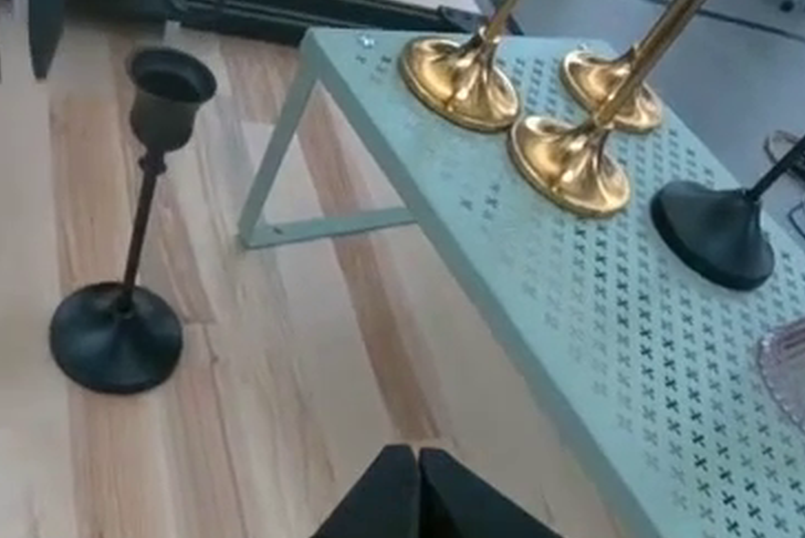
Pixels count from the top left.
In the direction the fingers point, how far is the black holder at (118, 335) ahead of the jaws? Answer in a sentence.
The along-axis distance from the fingertips to the black holder at (118, 335) works out to 25.1 centimetres.
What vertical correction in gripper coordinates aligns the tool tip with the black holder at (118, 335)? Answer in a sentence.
The gripper's vertical error to the black holder at (118, 335), expressed in its own frame, is 6.4 centimetres down.
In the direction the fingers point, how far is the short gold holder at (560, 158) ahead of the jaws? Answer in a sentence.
The along-axis distance from the fingertips to the short gold holder at (560, 158) works out to 25.6 centimetres.
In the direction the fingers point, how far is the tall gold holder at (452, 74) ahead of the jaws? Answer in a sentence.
The along-axis distance from the fingertips to the tall gold holder at (452, 74) works out to 27.8 centimetres.
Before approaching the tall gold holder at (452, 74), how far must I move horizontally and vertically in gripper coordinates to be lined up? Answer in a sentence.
The sideways and vertical offset from the gripper's axis to the tall gold holder at (452, 74) is 3.7 centimetres right and 6.0 centimetres up.
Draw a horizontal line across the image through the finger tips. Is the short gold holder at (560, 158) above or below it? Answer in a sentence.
In the image, the short gold holder at (560, 158) is above the finger tips.
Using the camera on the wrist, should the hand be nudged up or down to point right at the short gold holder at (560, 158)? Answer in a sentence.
In image space, the end effector points at the short gold holder at (560, 158) after moving up.
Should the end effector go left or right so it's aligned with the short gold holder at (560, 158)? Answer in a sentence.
Measured against the claw, the short gold holder at (560, 158) lies right.
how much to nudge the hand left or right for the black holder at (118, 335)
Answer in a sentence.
The left/right gap between the gripper fingers and the black holder at (118, 335) measures 12.9 centimetres left.
